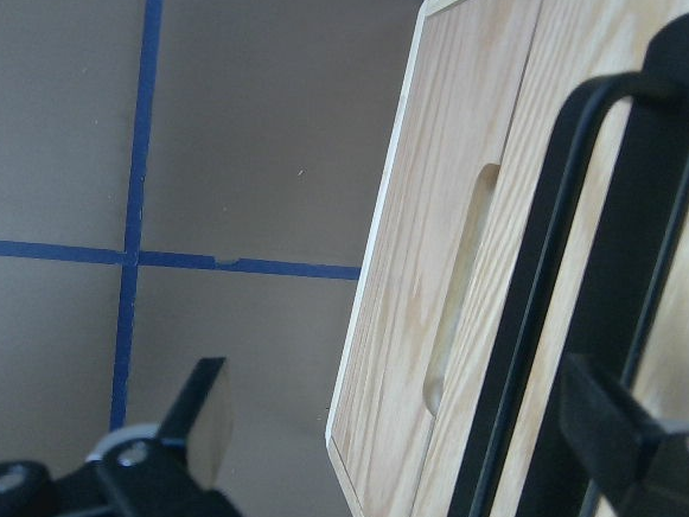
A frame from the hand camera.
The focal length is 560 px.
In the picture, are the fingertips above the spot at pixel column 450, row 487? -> Yes.
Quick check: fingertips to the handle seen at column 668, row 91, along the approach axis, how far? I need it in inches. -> Approx. 0.3 in.
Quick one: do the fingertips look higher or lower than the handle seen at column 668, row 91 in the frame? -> Lower.
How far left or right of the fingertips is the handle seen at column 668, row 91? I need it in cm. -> Right: 7.2 cm.
